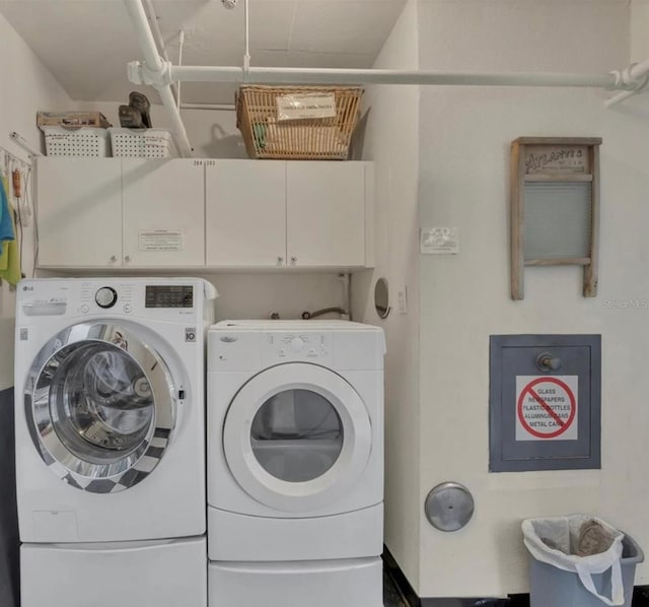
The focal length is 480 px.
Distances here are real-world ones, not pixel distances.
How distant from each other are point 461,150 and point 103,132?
5.60ft

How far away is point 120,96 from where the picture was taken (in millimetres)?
2787

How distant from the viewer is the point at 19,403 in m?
1.71

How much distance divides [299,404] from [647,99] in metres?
1.80

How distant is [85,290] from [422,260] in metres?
1.24

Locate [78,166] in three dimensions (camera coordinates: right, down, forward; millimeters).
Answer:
(-1185, -657, 2318)

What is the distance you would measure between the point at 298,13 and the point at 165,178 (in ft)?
3.15

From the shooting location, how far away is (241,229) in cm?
238

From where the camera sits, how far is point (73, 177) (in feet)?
7.60

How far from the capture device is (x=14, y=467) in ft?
6.65

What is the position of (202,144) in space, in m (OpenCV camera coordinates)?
(-0.74, -0.96, 2.91)

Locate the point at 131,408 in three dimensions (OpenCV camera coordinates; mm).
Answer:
(-755, 410, 1880)

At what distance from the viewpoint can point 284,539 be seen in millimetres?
1768

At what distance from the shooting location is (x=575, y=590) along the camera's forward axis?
1643 mm

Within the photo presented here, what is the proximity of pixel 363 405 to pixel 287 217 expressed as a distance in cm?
106

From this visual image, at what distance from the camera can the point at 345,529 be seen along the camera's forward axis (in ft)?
5.83

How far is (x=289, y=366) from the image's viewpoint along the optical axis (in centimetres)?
177

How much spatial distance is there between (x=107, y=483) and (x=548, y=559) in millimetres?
1559
